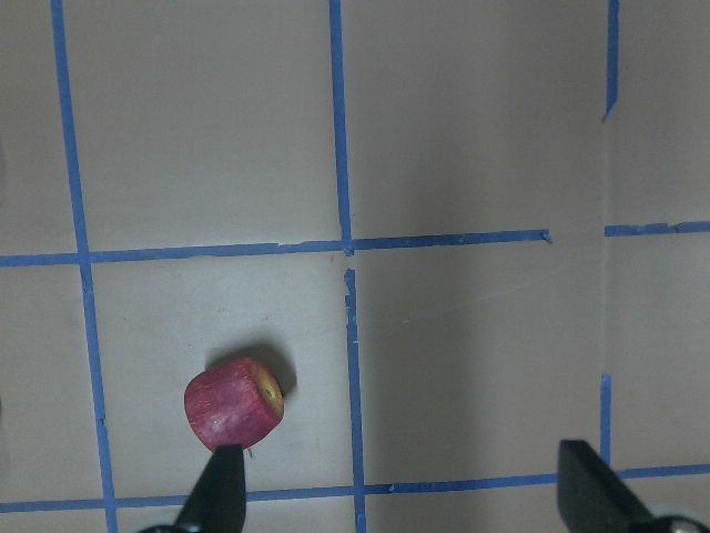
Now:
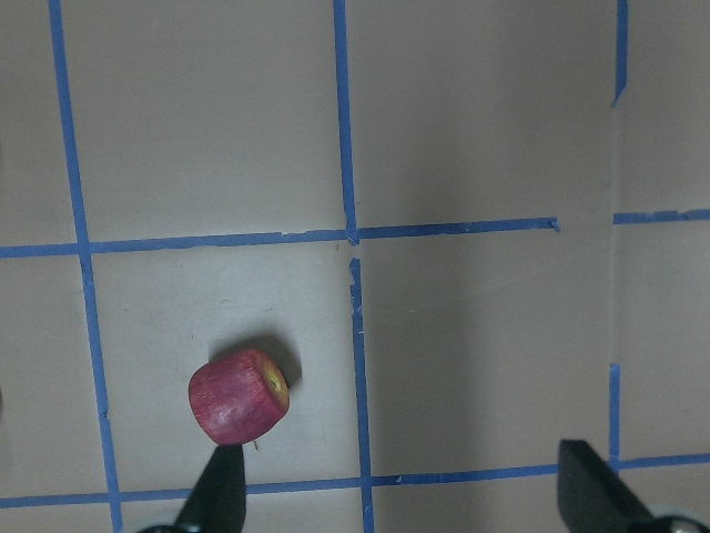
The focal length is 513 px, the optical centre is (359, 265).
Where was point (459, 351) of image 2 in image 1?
[453, 361]
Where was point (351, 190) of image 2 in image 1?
[346, 202]
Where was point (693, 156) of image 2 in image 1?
[683, 170]
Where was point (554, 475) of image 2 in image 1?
[546, 484]
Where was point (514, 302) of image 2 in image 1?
[506, 313]
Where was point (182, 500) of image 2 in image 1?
[177, 505]
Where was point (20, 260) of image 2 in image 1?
[21, 268]
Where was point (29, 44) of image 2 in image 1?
[32, 58]
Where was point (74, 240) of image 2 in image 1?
[75, 250]
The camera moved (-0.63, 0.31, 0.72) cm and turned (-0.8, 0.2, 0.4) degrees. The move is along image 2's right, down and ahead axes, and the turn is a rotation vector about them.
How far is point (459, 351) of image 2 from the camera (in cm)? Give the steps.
In image 1: (453, 361)
Lens distortion: small
With the camera's turn undone = (453, 361) rotated by (0.8, -0.2, -0.4) degrees = (452, 353)
Shift in x = 452 - 459 = -7 px, too small to triangulate
Estimated depth ≈ 47.0 cm
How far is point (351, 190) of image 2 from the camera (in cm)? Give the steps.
In image 1: (346, 202)
Lens distortion: small
With the camera's turn undone = (346, 202) rotated by (0.8, -0.2, -0.4) degrees = (344, 195)
Shift in x = 344 - 351 = -7 px, too small to triangulate
Estimated depth ≈ 44.5 cm
